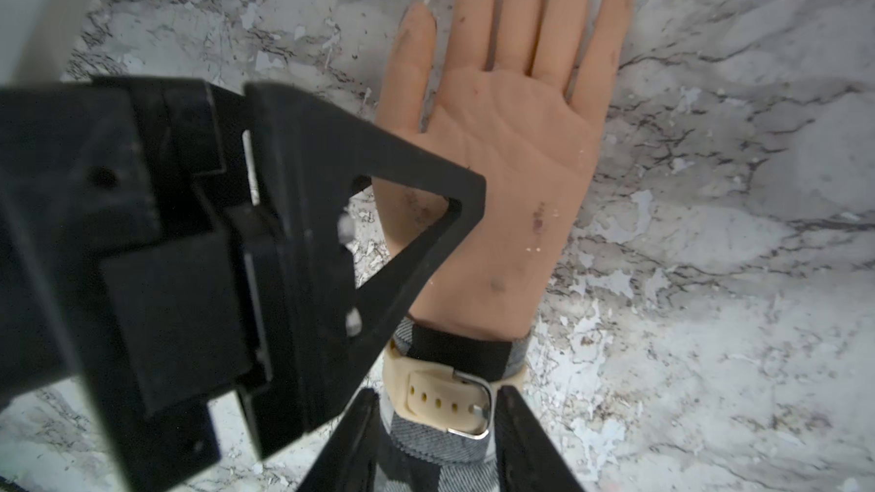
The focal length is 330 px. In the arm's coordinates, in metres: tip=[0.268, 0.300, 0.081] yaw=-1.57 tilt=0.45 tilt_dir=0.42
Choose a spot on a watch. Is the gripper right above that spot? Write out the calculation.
Watch: at (413, 390)
Spot straight below the gripper: (457, 320)
Offset right in the image ≈ -0.010 m
Offset up in the image ≈ -0.006 m
Image right, in the arm's axes = (cos(yaw), sin(yaw)) = (cos(-1.57), sin(-1.57)) = (0.001, -1.000)
Image up, in the arm's axes = (-sin(yaw), cos(yaw)) = (1.000, 0.001)
Move = offset right × image right + offset up × image up = -0.010 × (0.001, -1.000) + (-0.006) × (1.000, 0.001) = (-0.006, 0.010) m
Target = tip + move = (0.268, 0.300) + (-0.006, 0.010) = (0.262, 0.310) m
Distance to move = √((-0.006)² + 0.010²) = 0.012 m
Lined up (within 0.02 m)? 0.012 < 0.02, so yes
